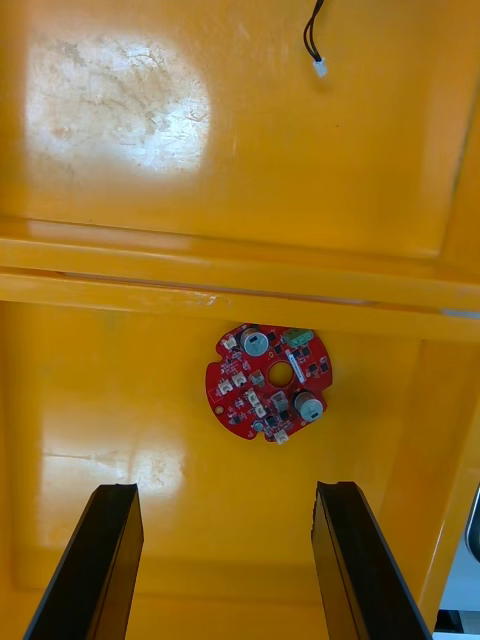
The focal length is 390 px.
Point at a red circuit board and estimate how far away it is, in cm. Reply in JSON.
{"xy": [314, 365], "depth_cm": 28.1}
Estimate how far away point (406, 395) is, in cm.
29.4
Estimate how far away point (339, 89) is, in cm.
23.9
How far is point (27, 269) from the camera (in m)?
0.20
